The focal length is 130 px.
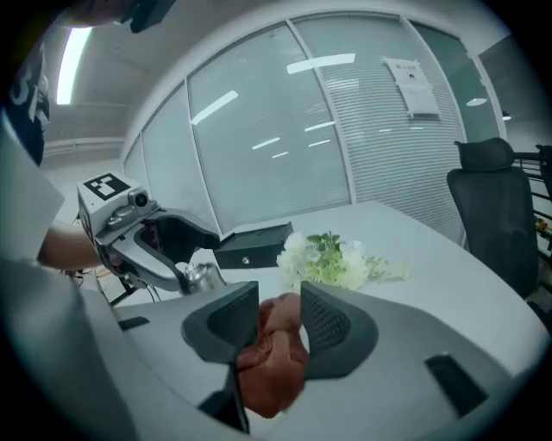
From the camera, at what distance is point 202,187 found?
1.07 m

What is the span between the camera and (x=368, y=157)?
2.216 ft

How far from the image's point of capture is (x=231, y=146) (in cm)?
89.7

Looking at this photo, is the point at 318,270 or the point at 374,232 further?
the point at 374,232

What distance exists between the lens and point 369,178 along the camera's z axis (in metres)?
0.71

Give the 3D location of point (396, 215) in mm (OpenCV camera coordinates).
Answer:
(456, -13, 406)

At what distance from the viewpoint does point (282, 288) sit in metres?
0.26

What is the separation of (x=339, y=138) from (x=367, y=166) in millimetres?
251

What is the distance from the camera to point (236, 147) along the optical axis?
890mm

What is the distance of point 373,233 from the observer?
0.35m

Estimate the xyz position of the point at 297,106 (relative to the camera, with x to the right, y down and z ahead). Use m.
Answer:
(0.127, -0.744, 0.698)

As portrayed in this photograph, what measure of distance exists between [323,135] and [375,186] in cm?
46.7

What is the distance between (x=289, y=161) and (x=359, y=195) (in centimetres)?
50.7

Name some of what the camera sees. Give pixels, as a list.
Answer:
- rust-red cloth (272, 366)

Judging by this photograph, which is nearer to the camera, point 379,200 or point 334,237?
point 334,237

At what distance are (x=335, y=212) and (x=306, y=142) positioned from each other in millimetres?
483

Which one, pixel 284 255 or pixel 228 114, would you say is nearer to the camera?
pixel 284 255

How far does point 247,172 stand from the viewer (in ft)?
3.05
